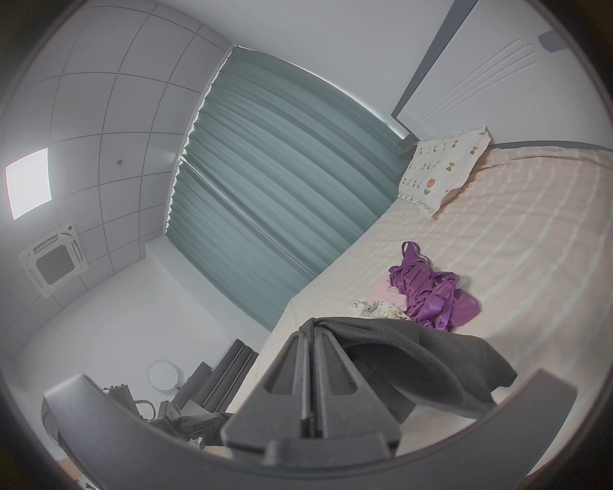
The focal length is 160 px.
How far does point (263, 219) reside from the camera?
1919 mm

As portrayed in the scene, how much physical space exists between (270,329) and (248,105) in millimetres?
3373

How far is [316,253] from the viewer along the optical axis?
191.2cm

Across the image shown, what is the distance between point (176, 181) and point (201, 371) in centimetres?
281.6

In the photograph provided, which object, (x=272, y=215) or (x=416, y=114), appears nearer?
(x=416, y=114)

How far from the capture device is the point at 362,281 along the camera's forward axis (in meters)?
0.776

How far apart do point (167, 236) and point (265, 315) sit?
245.1cm

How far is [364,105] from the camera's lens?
3.758 ft

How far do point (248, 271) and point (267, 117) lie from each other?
198.2cm

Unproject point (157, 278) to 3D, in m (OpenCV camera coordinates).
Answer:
(-2.648, 0.583, 2.288)

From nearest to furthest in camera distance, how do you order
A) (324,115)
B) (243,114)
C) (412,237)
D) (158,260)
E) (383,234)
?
1. (412,237)
2. (383,234)
3. (324,115)
4. (243,114)
5. (158,260)

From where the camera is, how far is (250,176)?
5.706ft

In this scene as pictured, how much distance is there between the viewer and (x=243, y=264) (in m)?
2.308

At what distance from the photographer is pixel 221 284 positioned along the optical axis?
2.644 metres

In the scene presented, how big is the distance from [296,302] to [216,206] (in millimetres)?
1609

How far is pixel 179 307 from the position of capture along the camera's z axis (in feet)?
7.502

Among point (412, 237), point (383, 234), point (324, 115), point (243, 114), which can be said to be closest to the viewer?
point (412, 237)

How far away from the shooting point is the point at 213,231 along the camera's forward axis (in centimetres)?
222.0

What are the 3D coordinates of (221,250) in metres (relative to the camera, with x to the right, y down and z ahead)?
(-1.273, 0.087, 2.328)

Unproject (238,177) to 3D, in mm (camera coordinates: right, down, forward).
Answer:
(-799, -795, 1782)

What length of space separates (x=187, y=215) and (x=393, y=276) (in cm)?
286.1

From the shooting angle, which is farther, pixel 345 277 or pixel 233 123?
pixel 233 123

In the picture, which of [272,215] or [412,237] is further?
[272,215]
